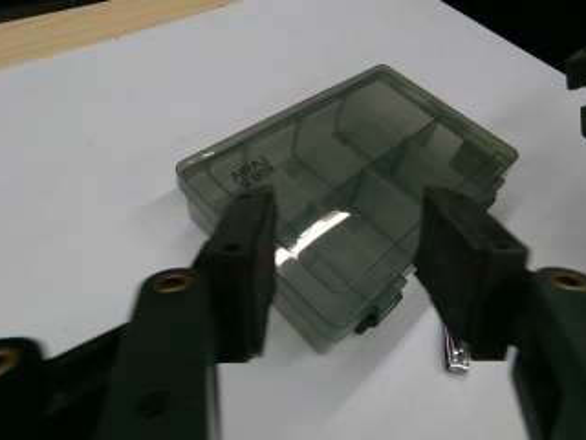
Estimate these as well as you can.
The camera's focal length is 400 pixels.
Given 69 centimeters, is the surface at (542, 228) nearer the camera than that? yes
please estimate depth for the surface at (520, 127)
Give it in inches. 14.8 inches
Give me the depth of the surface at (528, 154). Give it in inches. 14.0 inches
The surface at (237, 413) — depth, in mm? 204 millimeters
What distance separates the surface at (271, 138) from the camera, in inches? 11.0 inches
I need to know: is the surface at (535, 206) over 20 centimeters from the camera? yes
